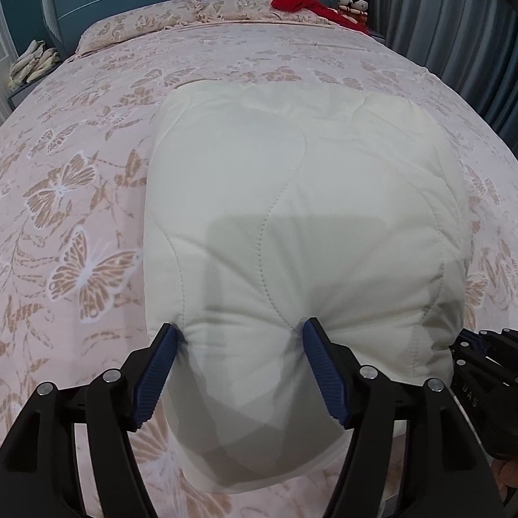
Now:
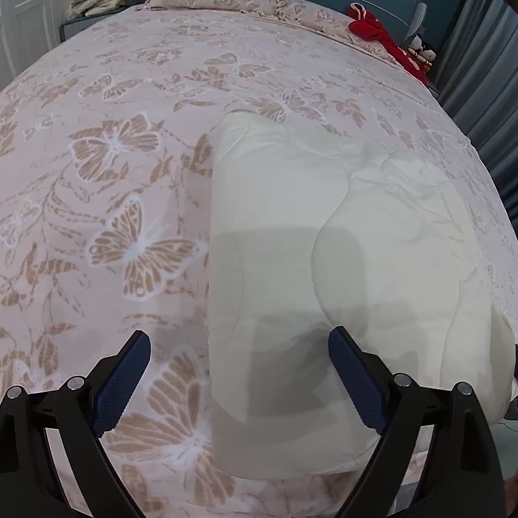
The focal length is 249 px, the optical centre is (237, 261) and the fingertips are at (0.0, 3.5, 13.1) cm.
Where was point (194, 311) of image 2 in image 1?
[142, 318]
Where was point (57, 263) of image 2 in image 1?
[28, 307]
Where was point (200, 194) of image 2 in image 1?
[133, 206]
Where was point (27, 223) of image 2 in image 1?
[2, 281]
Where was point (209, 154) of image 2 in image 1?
[139, 166]
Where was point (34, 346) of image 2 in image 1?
[22, 386]
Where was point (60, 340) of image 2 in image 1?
[39, 374]
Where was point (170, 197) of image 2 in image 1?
[108, 217]
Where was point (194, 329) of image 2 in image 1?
[144, 336]
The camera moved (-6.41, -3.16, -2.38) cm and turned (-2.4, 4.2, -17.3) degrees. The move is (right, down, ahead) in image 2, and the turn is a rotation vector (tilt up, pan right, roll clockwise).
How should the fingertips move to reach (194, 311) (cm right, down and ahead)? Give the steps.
Match in image 1: (142, 318)
Lens distortion: too large to triangulate
Depth ≈ 20.9 cm
Right of the camera = (x - centre x) × depth / focal length = (194 - 237) × 20.9 / 249 = -3.6 cm
Down from the camera = (y - centre y) × depth / focal length = (311 - 261) × 20.9 / 249 = 4.2 cm
Offset = (right, down, depth) - fingertips = (-3.6, 4.2, 20.9) - (0.0, 3.5, 13.1) = (-3.6, 0.7, 7.8) cm
Between the fingers? no
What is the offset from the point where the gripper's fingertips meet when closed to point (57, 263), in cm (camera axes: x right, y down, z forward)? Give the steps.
Match in image 1: (28, 307)
Lens distortion: too large to triangulate
Depth ≈ 20.2 cm
Right of the camera ≈ -18.0 cm
Down from the camera ≈ 0.2 cm
Offset = (right, down, depth) - fingertips = (-18.0, 0.2, 20.2) - (0.0, 3.5, 13.1) = (-18.0, -3.3, 7.1) cm
Between the fingers? no
